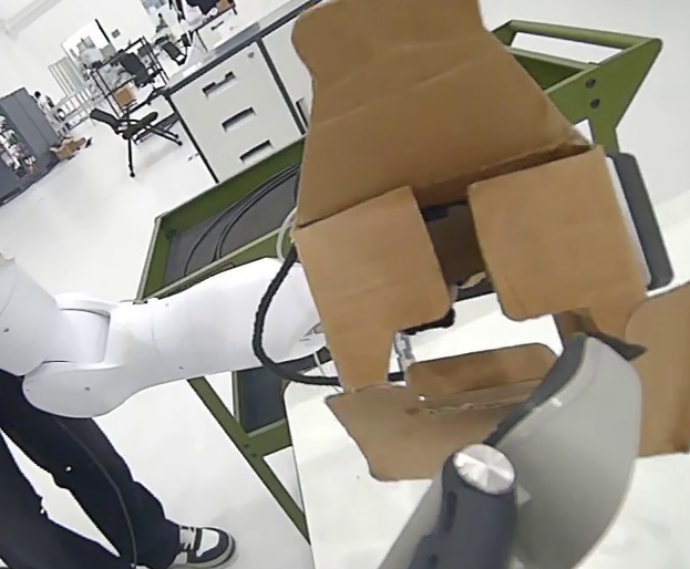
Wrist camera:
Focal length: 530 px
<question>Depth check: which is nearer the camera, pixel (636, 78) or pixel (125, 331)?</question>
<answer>Pixel (125, 331)</answer>
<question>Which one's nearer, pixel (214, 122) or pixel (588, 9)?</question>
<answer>Pixel (214, 122)</answer>
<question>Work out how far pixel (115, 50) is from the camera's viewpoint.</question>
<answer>Around 5.5 m</answer>
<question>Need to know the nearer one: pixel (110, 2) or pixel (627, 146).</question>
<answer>Pixel (627, 146)</answer>
